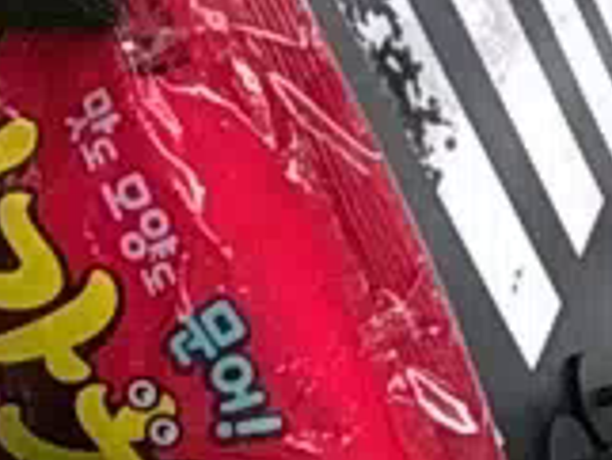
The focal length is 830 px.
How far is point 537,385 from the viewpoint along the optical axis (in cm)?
235.4

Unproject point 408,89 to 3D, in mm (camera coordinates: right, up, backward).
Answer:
(292, 394, -2302)

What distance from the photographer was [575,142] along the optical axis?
3304 millimetres

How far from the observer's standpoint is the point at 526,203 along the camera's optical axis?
2708mm

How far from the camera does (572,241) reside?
2911 mm

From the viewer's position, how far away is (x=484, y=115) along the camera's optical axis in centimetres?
265.1

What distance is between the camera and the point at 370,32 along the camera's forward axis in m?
2.238

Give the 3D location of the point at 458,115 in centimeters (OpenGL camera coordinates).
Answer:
(46.9, 34.9, -249.7)

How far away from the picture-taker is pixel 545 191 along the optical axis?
2861 millimetres

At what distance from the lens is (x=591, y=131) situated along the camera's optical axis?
137.82 inches

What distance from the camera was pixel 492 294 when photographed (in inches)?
90.61
